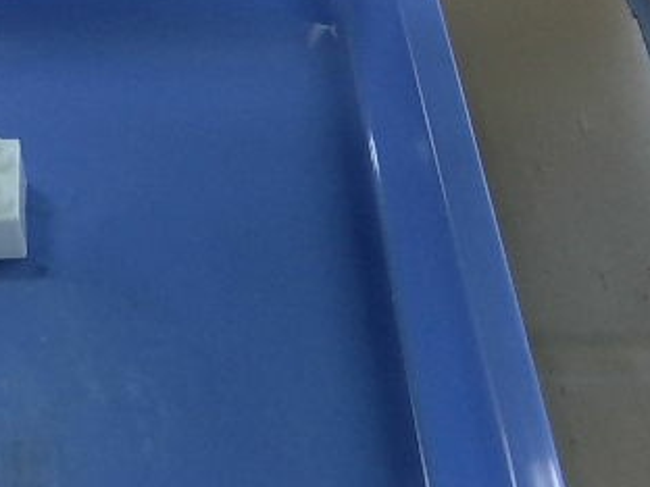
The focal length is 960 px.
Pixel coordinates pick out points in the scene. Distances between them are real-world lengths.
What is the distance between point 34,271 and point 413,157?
0.124 metres

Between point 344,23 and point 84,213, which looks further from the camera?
point 344,23

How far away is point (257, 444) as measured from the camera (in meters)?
0.264

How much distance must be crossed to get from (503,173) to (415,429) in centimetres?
11.0

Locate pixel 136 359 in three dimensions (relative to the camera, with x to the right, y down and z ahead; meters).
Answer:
(-0.055, 0.033, 0.275)

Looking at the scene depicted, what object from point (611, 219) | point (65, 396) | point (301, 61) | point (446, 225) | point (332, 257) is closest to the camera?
point (65, 396)

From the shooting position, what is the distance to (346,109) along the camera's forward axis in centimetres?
35.1

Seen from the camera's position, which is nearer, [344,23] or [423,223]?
[423,223]

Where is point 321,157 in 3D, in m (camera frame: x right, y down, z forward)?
(-0.001, -0.029, 0.336)

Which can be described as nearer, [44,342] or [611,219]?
[44,342]

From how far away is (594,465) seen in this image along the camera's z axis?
0.279 meters

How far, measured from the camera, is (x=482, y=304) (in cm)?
26.8

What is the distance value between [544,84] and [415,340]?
0.136 meters

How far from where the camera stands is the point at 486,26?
39.4 centimetres

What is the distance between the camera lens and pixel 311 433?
269mm

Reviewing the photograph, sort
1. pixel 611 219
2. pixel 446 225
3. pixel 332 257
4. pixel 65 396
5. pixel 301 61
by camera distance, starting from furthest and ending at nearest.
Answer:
pixel 301 61 > pixel 611 219 > pixel 332 257 > pixel 446 225 > pixel 65 396

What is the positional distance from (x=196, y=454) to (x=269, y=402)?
2.7cm

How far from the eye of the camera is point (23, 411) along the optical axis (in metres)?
0.258

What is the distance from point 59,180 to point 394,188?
11.0cm

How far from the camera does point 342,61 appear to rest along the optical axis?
36.6cm

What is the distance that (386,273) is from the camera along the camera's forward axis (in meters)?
0.308

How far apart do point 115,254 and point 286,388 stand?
7.0cm

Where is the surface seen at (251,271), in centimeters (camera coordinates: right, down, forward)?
(-2.3, 0.9, 30.1)
